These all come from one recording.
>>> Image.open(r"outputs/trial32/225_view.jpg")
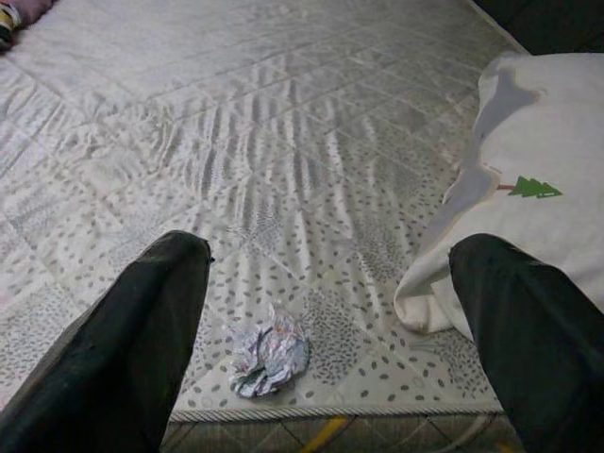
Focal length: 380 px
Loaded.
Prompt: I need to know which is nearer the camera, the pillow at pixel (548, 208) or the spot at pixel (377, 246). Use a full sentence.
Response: The pillow at pixel (548, 208) and the spot at pixel (377, 246) differ in depth, and the closer of them is the pillow at pixel (548, 208).

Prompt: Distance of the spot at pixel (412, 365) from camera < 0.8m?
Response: yes

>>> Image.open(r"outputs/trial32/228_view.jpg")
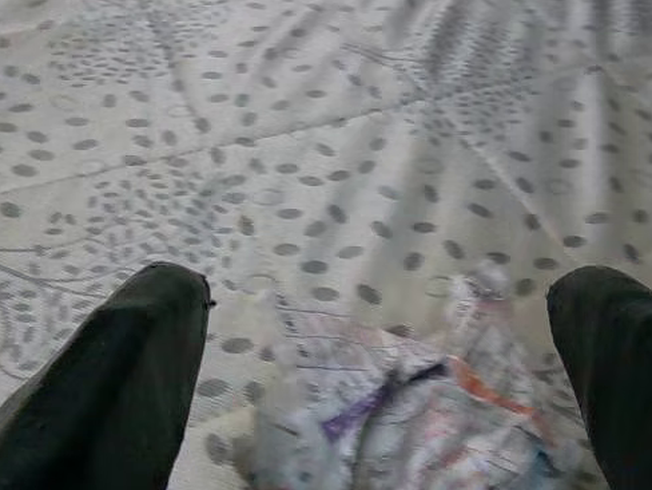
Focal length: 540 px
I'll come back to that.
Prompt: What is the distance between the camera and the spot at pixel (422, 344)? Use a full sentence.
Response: As far as I can tell, the spot at pixel (422, 344) is 0.149m from the camera.

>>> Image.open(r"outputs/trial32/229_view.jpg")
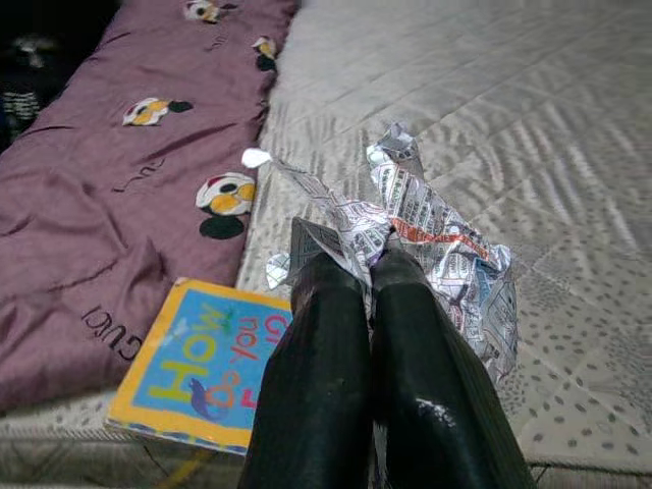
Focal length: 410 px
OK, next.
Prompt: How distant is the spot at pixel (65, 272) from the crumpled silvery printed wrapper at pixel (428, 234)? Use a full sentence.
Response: As the crow flies, the crumpled silvery printed wrapper at pixel (428, 234) to the spot at pixel (65, 272) is 0.520m.

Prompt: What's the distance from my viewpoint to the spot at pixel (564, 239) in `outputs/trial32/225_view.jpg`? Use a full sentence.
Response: In camera coordinates, the spot at pixel (564, 239) in `outputs/trial32/225_view.jpg` has a depth of 0.371m.

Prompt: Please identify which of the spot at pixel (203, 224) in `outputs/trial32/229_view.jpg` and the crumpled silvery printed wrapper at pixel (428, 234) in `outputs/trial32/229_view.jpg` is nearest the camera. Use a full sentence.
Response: Of the spot at pixel (203, 224) in `outputs/trial32/229_view.jpg` and the crumpled silvery printed wrapper at pixel (428, 234) in `outputs/trial32/229_view.jpg`, the lower depth value goes to the crumpled silvery printed wrapper at pixel (428, 234) in `outputs/trial32/229_view.jpg`.

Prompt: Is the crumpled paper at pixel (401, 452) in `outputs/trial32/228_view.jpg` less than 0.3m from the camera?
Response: yes

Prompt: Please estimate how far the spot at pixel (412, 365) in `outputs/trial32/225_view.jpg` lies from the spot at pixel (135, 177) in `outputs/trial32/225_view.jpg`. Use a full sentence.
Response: Going straight from the spot at pixel (412, 365) in `outputs/trial32/225_view.jpg` to the spot at pixel (135, 177) in `outputs/trial32/225_view.jpg` covers 0.449m.

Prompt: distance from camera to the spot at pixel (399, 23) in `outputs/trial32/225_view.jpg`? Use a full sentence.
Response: The photo places the spot at pixel (399, 23) in `outputs/trial32/225_view.jpg` at a depth of 1.085m.

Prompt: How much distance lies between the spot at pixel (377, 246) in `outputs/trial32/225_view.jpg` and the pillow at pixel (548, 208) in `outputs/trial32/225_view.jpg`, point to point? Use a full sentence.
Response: Going straight from the spot at pixel (377, 246) in `outputs/trial32/225_view.jpg` to the pillow at pixel (548, 208) in `outputs/trial32/225_view.jpg` covers 0.198m.

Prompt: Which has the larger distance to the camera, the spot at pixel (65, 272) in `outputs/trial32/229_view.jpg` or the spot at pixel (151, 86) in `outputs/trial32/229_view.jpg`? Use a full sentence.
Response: Of the two, the spot at pixel (65, 272) in `outputs/trial32/229_view.jpg` and the spot at pixel (151, 86) in `outputs/trial32/229_view.jpg`, the farther is the spot at pixel (151, 86) in `outputs/trial32/229_view.jpg`.

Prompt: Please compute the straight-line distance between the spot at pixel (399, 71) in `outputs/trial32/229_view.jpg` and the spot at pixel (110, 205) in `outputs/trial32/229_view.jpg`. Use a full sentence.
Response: The direct distance between the spot at pixel (399, 71) in `outputs/trial32/229_view.jpg` and the spot at pixel (110, 205) in `outputs/trial32/229_view.jpg` works out to 0.604m.

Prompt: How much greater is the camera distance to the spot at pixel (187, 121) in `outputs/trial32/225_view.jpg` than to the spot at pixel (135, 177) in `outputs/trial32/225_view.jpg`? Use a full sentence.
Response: From the camera, the spot at pixel (187, 121) in `outputs/trial32/225_view.jpg` is more distant than the spot at pixel (135, 177) in `outputs/trial32/225_view.jpg` by 0.111m.

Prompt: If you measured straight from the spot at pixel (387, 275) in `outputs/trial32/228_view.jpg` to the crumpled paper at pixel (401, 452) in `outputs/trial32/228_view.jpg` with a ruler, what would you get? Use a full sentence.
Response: In the real scene, the spot at pixel (387, 275) in `outputs/trial32/228_view.jpg` and the crumpled paper at pixel (401, 452) in `outputs/trial32/228_view.jpg` are separated by 0.069m, point to point.

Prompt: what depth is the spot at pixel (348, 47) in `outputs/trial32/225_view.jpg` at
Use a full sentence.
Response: The spot at pixel (348, 47) in `outputs/trial32/225_view.jpg` lies at roughly 0.944m from the camera.

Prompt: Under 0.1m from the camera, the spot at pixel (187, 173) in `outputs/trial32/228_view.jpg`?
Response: no

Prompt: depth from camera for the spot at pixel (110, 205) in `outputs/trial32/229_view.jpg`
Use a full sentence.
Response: The distance from the camera to the spot at pixel (110, 205) in `outputs/trial32/229_view.jpg` comes out to 0.596m.

